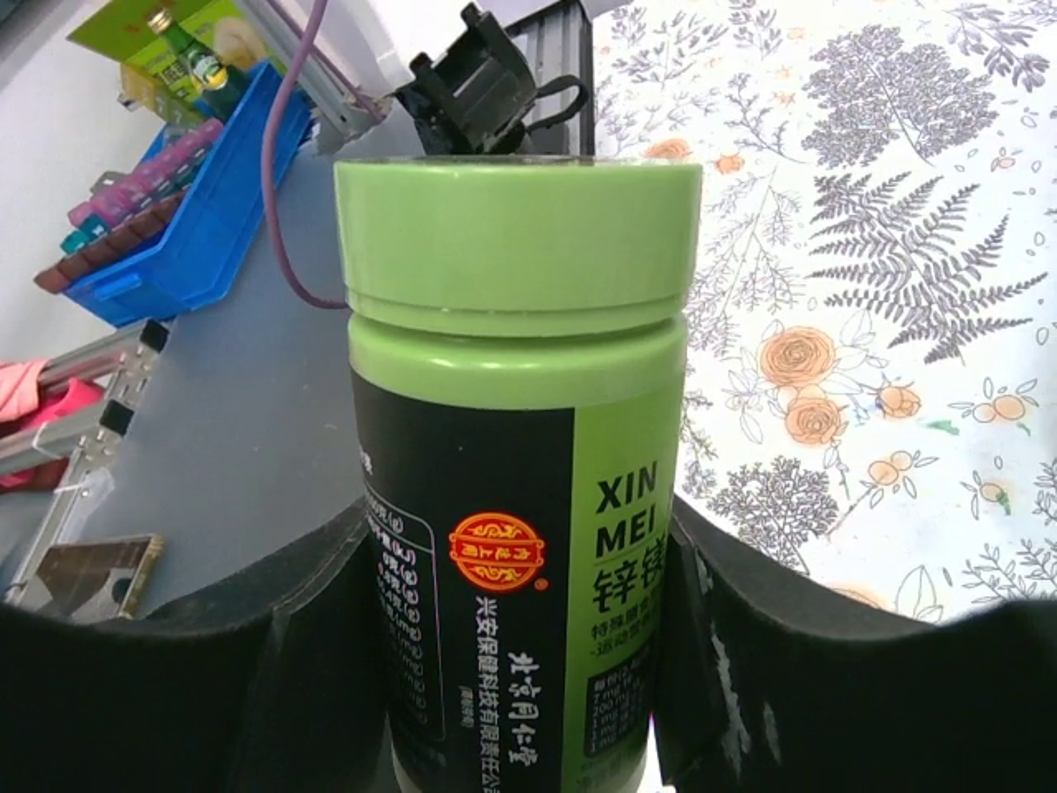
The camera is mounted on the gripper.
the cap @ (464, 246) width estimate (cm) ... 1.9
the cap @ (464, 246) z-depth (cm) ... 7.1
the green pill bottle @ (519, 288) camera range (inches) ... 2.8
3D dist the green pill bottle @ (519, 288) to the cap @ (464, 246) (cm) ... 0.7
